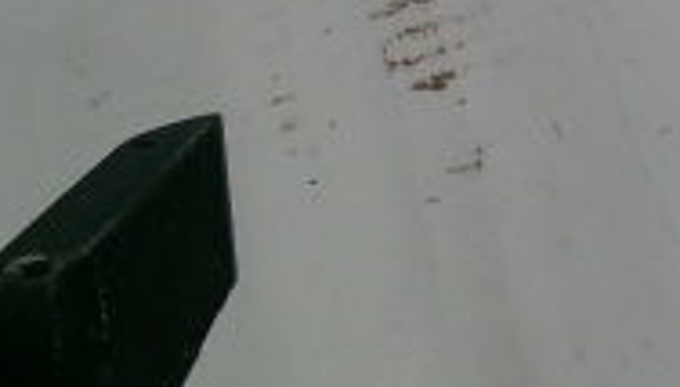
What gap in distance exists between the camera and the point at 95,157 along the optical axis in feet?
0.938

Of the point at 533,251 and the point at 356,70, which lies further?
the point at 356,70

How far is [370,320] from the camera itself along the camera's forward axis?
26.4 cm

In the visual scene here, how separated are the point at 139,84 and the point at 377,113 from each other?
86mm

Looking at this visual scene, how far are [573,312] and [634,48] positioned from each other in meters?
0.101

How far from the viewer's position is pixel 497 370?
25.6 cm

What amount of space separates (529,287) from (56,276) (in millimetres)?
212

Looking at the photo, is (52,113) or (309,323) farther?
(52,113)

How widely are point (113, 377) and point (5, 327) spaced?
0.42 inches

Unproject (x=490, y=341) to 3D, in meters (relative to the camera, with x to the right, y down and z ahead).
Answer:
(0.050, 0.048, 0.259)

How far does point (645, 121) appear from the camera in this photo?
10.70 inches

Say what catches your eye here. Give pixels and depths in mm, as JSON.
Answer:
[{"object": "smudges", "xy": [414, 16], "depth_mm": 289}]

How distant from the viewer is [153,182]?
8.5 centimetres

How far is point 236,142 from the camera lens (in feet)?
0.928

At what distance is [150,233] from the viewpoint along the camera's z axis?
0.274 feet

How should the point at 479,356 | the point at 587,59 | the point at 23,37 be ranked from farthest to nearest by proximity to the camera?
the point at 23,37 > the point at 587,59 > the point at 479,356

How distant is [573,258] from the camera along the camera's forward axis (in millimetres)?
263

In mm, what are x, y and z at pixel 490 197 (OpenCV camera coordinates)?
(53, 1, 270)
